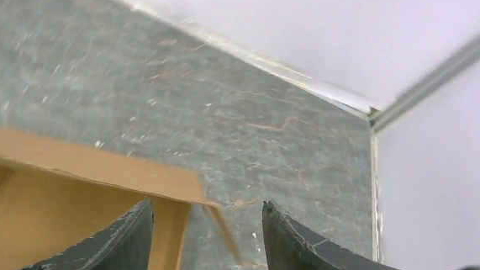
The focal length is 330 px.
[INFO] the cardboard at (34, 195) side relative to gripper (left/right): left
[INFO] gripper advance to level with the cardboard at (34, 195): 0.173 m
